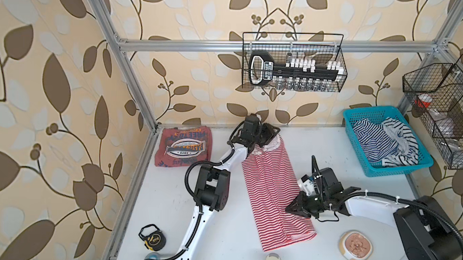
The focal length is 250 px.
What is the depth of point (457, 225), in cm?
86.5
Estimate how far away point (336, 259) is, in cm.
85.3
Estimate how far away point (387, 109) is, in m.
1.17
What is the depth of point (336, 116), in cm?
121.9
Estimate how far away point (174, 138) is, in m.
1.16
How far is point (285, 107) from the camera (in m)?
1.18
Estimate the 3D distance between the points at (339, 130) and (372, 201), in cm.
66.8
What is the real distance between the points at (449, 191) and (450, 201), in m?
0.04
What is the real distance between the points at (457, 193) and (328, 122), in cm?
58.8
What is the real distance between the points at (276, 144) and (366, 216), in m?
0.59
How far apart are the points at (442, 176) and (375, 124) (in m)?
0.35
